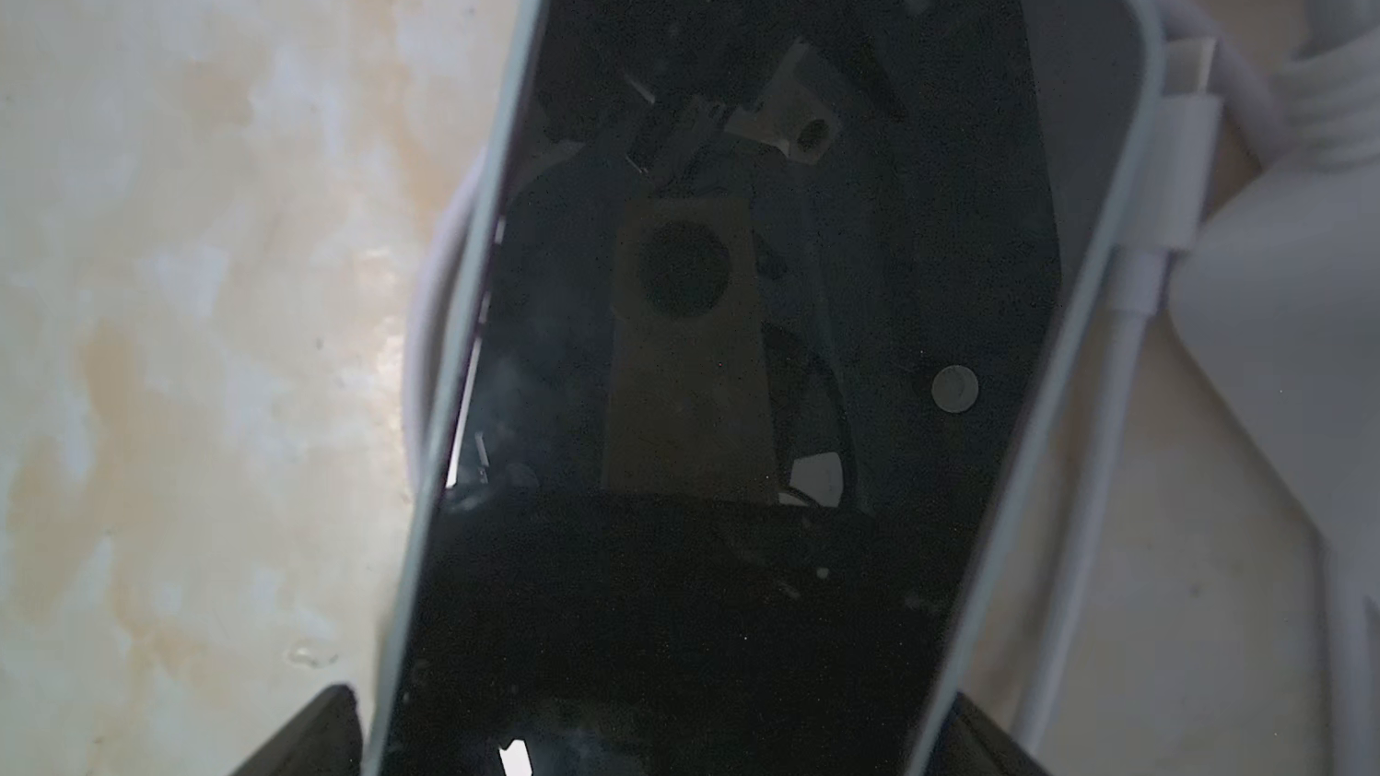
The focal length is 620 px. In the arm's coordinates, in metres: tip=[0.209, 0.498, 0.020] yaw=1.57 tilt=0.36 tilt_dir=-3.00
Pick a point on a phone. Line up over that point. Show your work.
Phone: pixel (727, 598)
Spot straight below the gripper: (648, 691)
Offset right in the picture ≈ 0.011 m
Offset up in the picture ≈ 0.020 m
Picture right, in the arm's axes = (cos(yaw), sin(yaw)) = (cos(1.57), sin(1.57)) = (0.001, 1.000)
Picture up, in the arm's axes = (-sin(yaw), cos(yaw)) = (-1.000, 0.001)
Move = offset right × picture right + offset up × picture up = 0.011 × (0.001, 1.000) + 0.020 × (-1.000, 0.001) = (-0.020, 0.011) m
Target = tip + move = (0.209, 0.498) + (-0.020, 0.011) = (0.189, 0.509) m
Length of the move = √((-0.020)² + 0.011²) = 0.023 m
Lined up before the move (within 0.02 m)? 0.023 ≥ 0.02, so no
